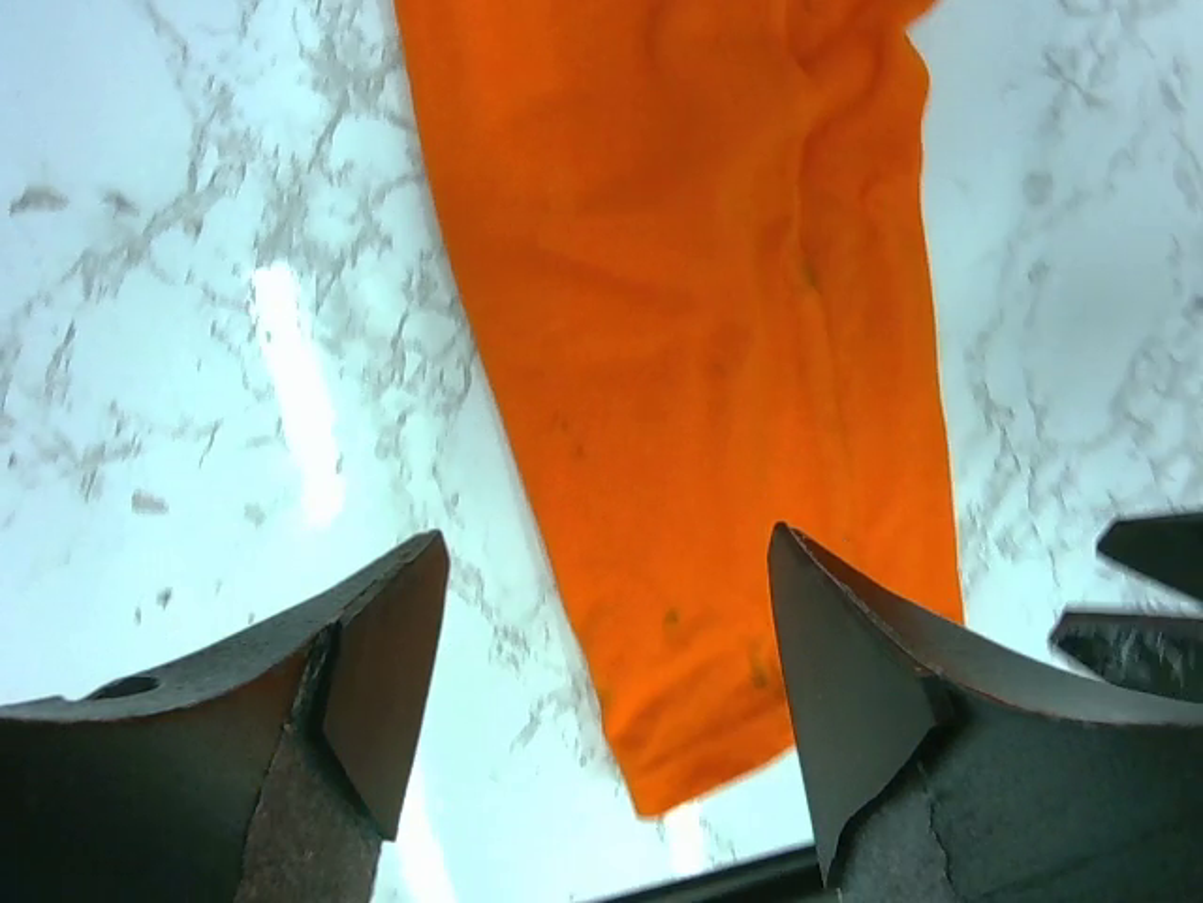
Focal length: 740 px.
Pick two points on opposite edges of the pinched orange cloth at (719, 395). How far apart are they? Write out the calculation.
True size ≈ 16.1 cm
Opposite edges: (500, 408), (936, 384)
Size in pixels = √((936 − 500)² + (408 − 384)²) = 437 px
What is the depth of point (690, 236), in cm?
23.4
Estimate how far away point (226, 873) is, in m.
0.069
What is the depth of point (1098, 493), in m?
0.315
